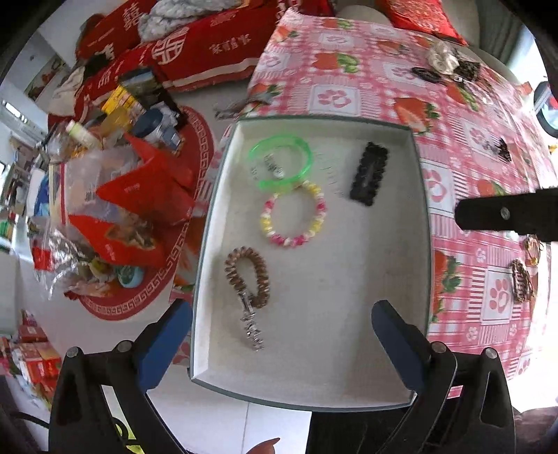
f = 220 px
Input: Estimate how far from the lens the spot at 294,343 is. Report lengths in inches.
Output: around 7.4 inches
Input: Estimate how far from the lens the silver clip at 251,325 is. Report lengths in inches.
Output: around 7.5 inches
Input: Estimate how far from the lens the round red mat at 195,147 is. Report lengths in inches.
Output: around 20.8 inches
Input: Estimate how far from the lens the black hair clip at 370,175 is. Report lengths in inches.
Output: around 8.3 inches
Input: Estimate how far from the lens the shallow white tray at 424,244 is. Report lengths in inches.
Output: around 6.7 inches
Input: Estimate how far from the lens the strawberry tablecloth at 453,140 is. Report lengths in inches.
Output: around 8.5 inches
